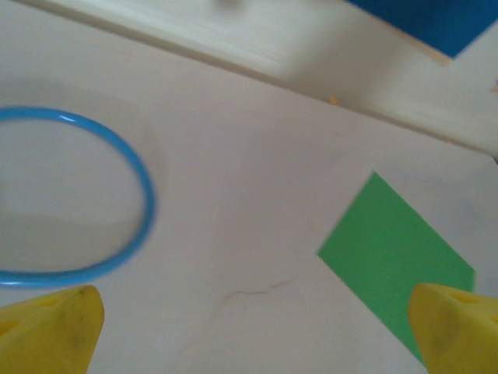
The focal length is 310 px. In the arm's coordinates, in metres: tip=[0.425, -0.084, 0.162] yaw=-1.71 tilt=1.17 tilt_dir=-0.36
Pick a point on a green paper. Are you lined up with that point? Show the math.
Green paper: at (383, 249)
Where the gripper would land, going straight down: (151, 365)
Error right in the image ≈ 0.243 m
Error up in the image ≈ 0.132 m
Image right, in the arm's axes = (cos(yaw), sin(yaw)) = (cos(-1.71), sin(-1.71)) = (-0.139, -0.990)
Image up, in the arm's axes = (-sin(yaw), cos(yaw)) = (0.990, -0.139)
Move = error right × image right + error up × image up = 0.243 × (-0.139, -0.990) + 0.132 × (0.990, -0.139) = (0.097, -0.259) m
Goal = tip + move = (0.425, -0.084) + (0.097, -0.259) = (0.522, -0.343) m
Distance to move = √(0.097² + (-0.259)²) = 0.277 m
Lined up (within 0.02 m)? 0.277 ≥ 0.02, so no
